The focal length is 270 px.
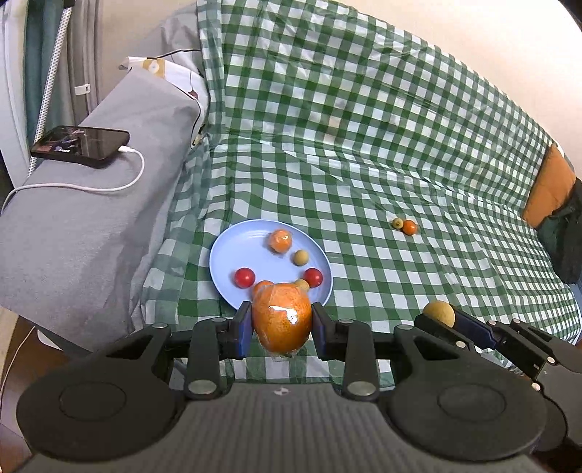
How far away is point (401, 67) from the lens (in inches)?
23.98

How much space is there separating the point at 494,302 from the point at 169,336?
74.0 cm

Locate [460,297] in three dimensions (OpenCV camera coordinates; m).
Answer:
(0.394, 0.121, 0.503)

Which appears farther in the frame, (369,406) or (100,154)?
(100,154)

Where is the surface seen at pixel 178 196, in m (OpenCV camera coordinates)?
(-0.201, -0.088, 0.480)

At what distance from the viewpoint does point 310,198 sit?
0.596 m

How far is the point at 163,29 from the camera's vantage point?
47.6 centimetres

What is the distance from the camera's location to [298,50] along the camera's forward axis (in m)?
0.581

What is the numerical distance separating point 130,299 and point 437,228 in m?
0.716

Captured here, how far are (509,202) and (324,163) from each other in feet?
3.048

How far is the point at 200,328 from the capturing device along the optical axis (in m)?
0.092

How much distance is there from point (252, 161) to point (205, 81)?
245 mm

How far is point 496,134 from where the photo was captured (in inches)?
28.45

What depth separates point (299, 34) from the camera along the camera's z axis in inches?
21.73

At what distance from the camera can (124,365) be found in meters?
0.062

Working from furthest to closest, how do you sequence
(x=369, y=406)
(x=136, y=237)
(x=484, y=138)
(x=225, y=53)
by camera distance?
(x=484, y=138) > (x=225, y=53) > (x=136, y=237) > (x=369, y=406)

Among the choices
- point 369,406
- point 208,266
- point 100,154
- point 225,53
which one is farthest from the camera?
point 225,53

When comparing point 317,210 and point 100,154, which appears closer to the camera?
point 100,154

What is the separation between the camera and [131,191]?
0.311 m

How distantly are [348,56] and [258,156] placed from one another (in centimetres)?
38.0

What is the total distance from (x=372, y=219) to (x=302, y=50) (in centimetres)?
47.8

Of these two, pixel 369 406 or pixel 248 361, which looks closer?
pixel 369 406

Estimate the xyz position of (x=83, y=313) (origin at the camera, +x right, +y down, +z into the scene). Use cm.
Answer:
(-20.0, 7.0, 20.9)
